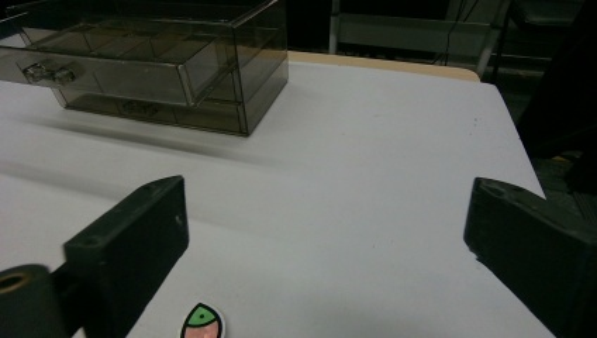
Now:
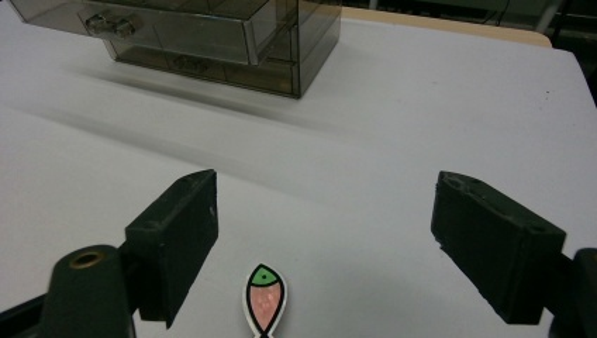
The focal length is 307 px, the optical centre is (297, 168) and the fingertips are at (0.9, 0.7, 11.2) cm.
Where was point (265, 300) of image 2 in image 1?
out of view
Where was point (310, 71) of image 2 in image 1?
[258, 110]
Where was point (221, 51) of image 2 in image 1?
[160, 94]
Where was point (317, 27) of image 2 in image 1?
[261, 70]
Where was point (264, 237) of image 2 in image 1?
[205, 275]
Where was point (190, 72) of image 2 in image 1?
[140, 116]
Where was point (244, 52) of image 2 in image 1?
[181, 94]
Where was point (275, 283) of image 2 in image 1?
[212, 322]
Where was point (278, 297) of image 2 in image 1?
[214, 337]
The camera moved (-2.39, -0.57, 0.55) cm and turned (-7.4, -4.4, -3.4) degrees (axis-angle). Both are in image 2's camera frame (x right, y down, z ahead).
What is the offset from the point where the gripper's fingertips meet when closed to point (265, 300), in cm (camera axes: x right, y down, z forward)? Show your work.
In image 1: out of view, so can't triangulate
Depth by eye ≈ 16.3 cm
Right of the camera = (x - centre x) · depth / focal length = (265 - 297) · 16.3 / 307 = -1.7 cm
Down from the camera = (y - centre y) · depth / focal length = (300 - 168) · 16.3 / 307 = 7.0 cm
Offset = (right, down, depth) - fingertips = (-1.7, 7.0, 16.3) - (0.9, 0.7, 11.2) = (-2.6, 6.3, 5.1) cm
Between the fingers? no
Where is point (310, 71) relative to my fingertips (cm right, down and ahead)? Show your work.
In image 1: (258, 110)
Lens distortion: small
Corrected for the turn = (258, 110) rotated by (7.4, 4.4, 3.4) degrees = (286, 67)
Parallax in x = 286 - 310 = -24 px
Pixels from centre = 286 - 297 = -11 px
Depth = (focal length · move right - pixels from centre · move ahead) / parallax = (307 · (-2.39) - (-11) · 0.55) / (-24) = (-733.73 - (-6.05)) / (-24) = -727.68 / (-24) = 30.3 cm
Right of the camera ≈ 1.2 cm
Down from the camera ≈ -9.7 cm
Offset = (right, down, depth) - fingertips = (1.2, -9.7, 30.3) - (0.9, 0.7, 11.2) = (0.3, -10.4, 19.1) cm
Between the fingers? no
